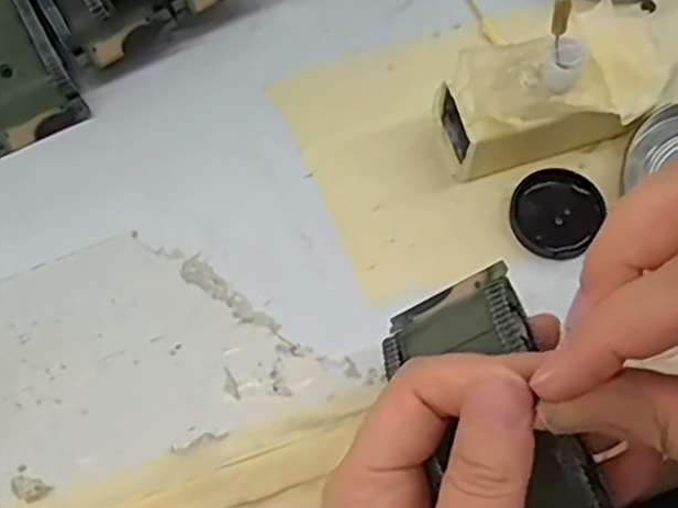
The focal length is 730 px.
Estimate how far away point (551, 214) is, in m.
0.280
